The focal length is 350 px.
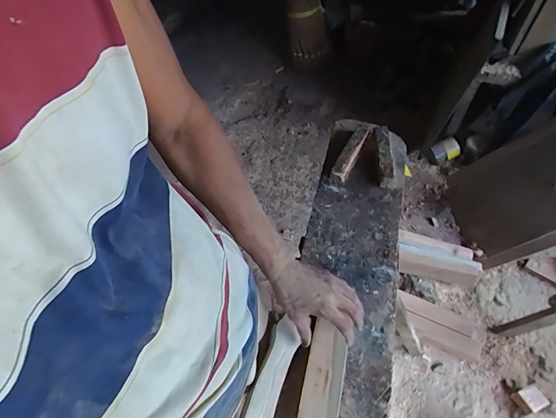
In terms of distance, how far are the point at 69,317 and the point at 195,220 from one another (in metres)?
0.164

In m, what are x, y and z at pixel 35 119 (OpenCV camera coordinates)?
(-0.124, -0.046, 0.179)

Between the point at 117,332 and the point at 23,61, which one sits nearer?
the point at 23,61

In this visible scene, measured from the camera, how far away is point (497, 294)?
133.7 cm

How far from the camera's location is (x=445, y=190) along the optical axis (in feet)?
5.391

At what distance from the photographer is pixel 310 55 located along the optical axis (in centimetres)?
200.8

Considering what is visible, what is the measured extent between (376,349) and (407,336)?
50.5cm

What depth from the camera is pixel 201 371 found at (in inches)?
12.18

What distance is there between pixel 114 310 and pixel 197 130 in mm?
243

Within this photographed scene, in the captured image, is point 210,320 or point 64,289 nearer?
point 64,289

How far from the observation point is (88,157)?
222 mm

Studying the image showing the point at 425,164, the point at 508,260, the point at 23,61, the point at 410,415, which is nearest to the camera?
the point at 23,61

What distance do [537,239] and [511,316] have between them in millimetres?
312

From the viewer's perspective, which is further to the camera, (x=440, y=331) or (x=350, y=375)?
(x=440, y=331)

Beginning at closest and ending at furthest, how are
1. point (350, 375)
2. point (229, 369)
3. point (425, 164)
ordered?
point (229, 369)
point (350, 375)
point (425, 164)

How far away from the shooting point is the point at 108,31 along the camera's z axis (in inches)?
8.85

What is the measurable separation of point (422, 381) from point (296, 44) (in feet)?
5.923

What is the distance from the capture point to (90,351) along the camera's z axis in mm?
230

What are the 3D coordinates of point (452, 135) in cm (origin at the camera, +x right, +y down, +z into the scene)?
(88.2, -37.2, 173.7)

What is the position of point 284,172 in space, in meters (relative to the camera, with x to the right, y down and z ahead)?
(0.034, -0.185, 1.748)

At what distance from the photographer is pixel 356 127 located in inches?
38.18

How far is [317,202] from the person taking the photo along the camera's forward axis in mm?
858

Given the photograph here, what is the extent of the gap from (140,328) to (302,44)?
2.041 m
